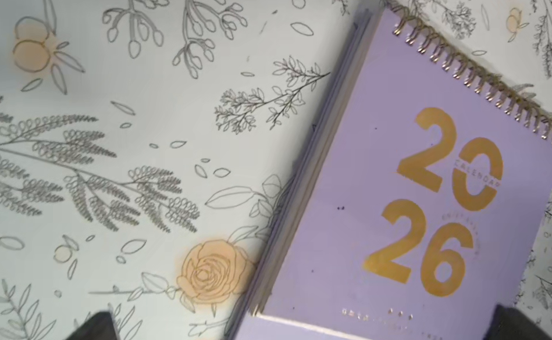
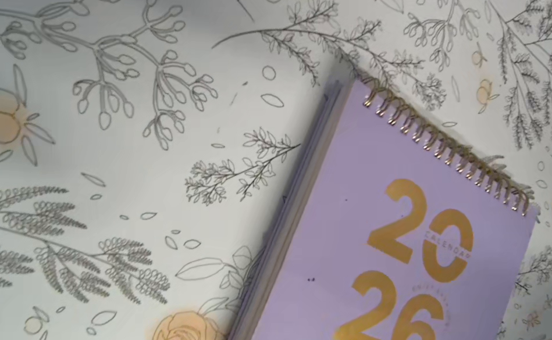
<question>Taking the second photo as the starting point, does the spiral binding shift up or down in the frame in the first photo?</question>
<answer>up</answer>
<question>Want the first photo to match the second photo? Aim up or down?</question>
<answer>up</answer>
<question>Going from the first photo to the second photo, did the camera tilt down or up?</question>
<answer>up</answer>
